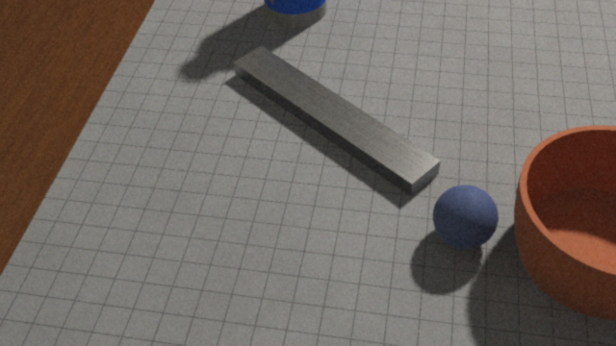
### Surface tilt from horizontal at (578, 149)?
87 degrees.

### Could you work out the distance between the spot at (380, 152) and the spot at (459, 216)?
0.095 m.

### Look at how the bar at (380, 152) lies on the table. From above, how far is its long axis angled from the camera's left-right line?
46 degrees.

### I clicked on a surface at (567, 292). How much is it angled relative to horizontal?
79 degrees.

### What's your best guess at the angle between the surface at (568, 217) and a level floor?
0 degrees.

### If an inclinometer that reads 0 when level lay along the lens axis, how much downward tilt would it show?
48 degrees.

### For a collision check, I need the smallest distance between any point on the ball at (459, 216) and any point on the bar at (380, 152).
0.027 m.

